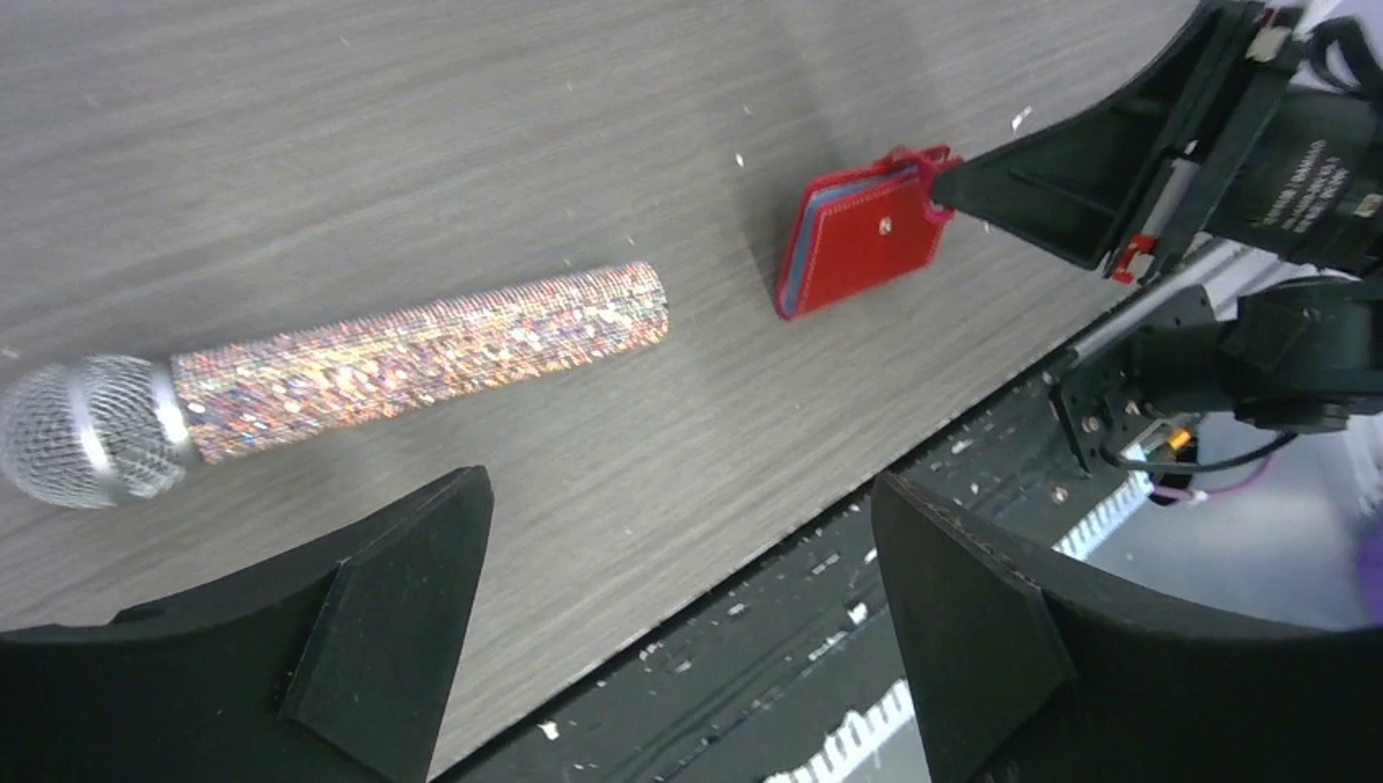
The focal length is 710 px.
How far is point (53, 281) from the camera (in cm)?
24.5
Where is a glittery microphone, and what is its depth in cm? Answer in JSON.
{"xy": [118, 420], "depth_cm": 21.3}
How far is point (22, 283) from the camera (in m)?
0.24
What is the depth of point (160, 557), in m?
0.25
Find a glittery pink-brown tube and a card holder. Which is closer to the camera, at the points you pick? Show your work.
Glittery pink-brown tube: pixel (276, 390), depth ≈ 23.8 cm
Card holder: pixel (866, 229), depth ≈ 35.3 cm
Depths: 23.8 < 35.3
Answer: glittery pink-brown tube
